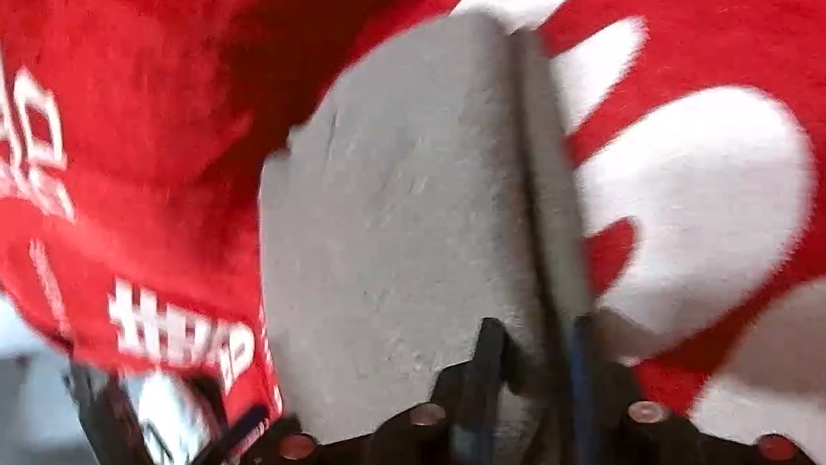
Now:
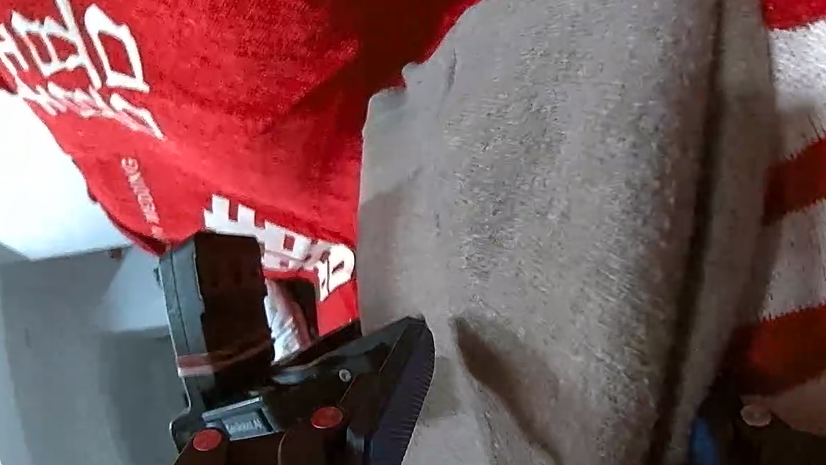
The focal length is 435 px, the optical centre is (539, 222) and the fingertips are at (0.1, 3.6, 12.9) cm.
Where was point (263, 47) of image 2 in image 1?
[175, 120]
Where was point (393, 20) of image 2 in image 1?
[282, 95]
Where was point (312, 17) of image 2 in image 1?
[217, 94]
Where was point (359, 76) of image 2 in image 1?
[252, 148]
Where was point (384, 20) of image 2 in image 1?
[274, 96]
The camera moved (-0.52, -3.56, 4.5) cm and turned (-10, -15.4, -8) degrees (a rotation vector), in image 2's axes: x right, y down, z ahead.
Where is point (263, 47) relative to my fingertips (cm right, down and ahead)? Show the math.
Match in image 1: (175, 120)
Lens distortion: too large to triangulate
Depth ≈ 21.6 cm
Right of the camera ≈ -17.3 cm
Down from the camera ≈ -11.0 cm
Offset = (right, down, depth) - fingertips = (-17.3, -11.0, 21.6) - (0.1, 3.6, 12.9) = (-17.4, -14.6, 8.7) cm
Would closing now pinch that exact spot? no
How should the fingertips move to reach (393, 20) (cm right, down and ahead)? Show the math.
Match in image 1: (282, 95)
Lens distortion: too large to triangulate
Depth ≈ 22.8 cm
Right of the camera ≈ -8.7 cm
Down from the camera ≈ -12.0 cm
Offset = (right, down, depth) - fingertips = (-8.7, -12.0, 22.8) - (0.1, 3.6, 12.9) = (-8.8, -15.6, 9.9) cm
Would closing now pinch that exact spot? no
